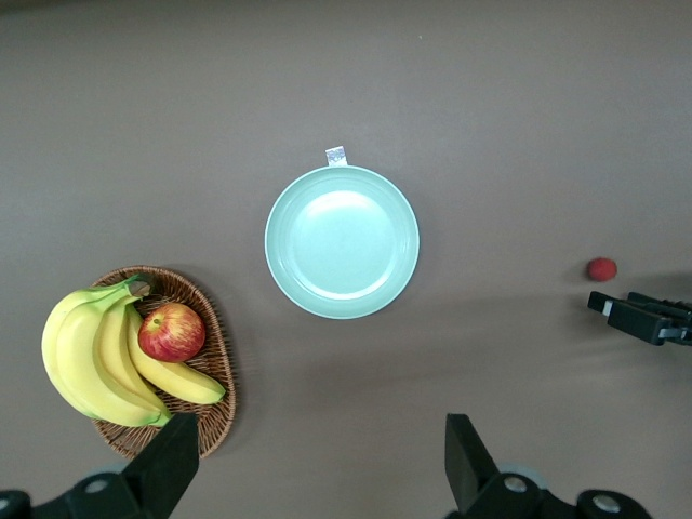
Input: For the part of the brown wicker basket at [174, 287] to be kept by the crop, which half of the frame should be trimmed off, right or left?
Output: right
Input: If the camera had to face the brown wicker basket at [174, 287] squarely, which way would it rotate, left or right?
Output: left
